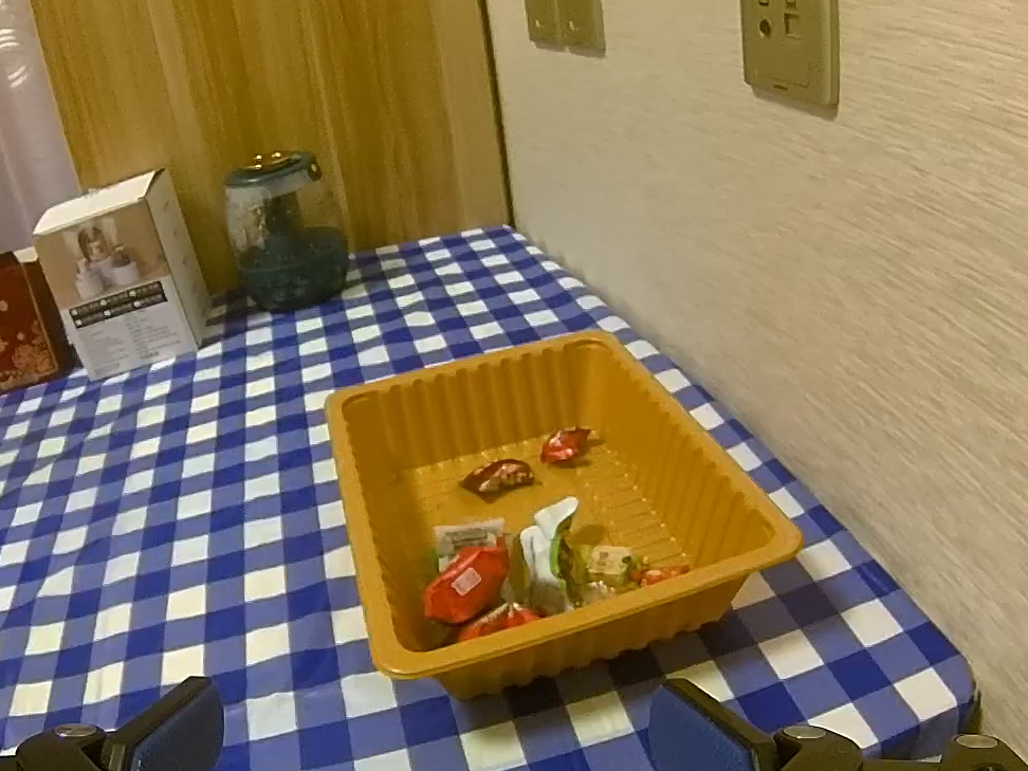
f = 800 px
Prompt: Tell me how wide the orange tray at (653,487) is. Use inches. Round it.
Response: 9

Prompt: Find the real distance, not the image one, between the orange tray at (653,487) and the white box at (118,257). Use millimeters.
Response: 583

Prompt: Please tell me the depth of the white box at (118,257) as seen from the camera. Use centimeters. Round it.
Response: 75

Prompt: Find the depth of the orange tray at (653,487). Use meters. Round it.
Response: 0.50

